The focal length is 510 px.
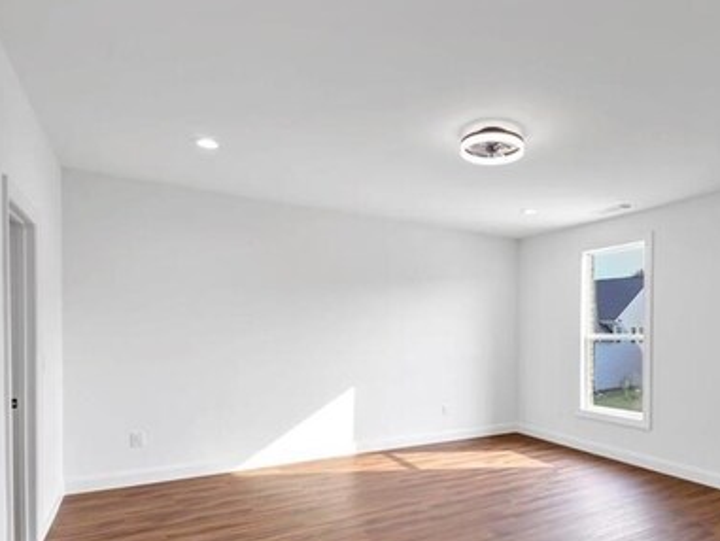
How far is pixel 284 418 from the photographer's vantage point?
482 centimetres

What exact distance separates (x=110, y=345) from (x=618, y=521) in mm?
3986

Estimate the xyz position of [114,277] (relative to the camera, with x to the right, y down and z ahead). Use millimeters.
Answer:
(-1879, 74, 4393)

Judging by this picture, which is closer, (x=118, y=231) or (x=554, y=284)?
(x=118, y=231)

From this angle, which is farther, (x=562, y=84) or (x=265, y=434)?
(x=265, y=434)

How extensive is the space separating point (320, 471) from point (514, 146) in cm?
321

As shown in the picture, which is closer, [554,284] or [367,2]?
[367,2]

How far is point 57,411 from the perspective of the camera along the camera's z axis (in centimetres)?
393

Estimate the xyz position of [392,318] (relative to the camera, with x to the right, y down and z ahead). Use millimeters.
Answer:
(378, 526, 5431)

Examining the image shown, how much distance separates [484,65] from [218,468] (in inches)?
153

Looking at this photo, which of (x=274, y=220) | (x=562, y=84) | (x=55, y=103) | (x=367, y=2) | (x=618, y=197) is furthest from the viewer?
(x=274, y=220)

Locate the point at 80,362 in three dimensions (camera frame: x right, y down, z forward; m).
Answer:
(-2.08, 0.72, 4.24)

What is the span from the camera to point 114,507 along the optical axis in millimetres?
3767

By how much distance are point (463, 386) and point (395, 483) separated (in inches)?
76.1

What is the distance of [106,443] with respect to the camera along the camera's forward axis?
13.9ft

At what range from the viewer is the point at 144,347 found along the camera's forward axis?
4.42 metres

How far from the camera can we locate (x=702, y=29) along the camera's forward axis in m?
1.85

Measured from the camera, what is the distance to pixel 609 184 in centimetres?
381

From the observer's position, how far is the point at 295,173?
401 cm

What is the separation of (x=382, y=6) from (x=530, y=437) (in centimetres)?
507

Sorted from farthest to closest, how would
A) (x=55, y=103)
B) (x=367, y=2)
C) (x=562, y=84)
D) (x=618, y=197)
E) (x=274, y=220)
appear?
(x=274, y=220) > (x=618, y=197) > (x=55, y=103) > (x=562, y=84) > (x=367, y=2)

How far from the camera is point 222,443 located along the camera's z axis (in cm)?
458

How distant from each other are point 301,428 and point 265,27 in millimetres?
3676
